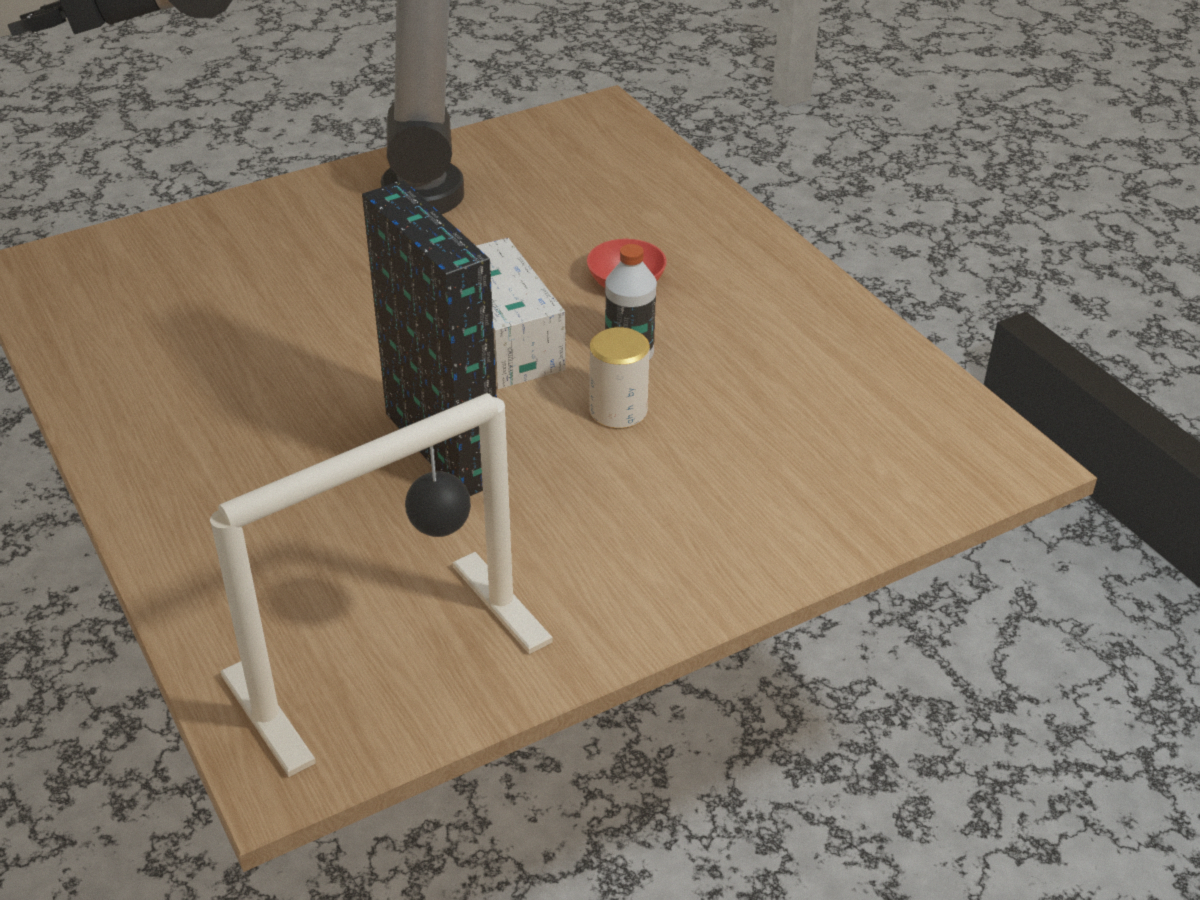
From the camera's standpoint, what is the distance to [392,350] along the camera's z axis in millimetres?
1853

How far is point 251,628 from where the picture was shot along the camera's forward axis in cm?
147.8

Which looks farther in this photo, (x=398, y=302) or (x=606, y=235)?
(x=606, y=235)

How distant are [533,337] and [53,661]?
4.609ft

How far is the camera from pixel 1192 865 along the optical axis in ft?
8.360

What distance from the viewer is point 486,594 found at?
5.597 feet

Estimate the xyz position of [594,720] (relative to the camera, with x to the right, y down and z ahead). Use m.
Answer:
(-0.010, 0.489, 2.771)

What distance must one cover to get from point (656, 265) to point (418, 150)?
0.394 meters

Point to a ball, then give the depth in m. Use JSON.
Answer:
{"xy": [437, 504], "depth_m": 1.524}

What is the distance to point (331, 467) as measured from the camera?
1433 millimetres

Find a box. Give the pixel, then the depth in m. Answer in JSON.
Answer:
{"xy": [430, 320], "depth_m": 1.712}

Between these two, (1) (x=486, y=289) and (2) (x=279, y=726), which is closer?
(2) (x=279, y=726)

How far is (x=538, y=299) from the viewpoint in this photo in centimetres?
198.8

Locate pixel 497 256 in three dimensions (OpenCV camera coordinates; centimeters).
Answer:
(-13.8, -26.1, 206.3)

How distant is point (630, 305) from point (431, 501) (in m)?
0.553

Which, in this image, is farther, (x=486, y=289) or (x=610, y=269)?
(x=610, y=269)

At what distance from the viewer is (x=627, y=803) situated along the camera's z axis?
2635 millimetres

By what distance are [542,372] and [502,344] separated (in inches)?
3.29

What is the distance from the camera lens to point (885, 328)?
6.918 feet
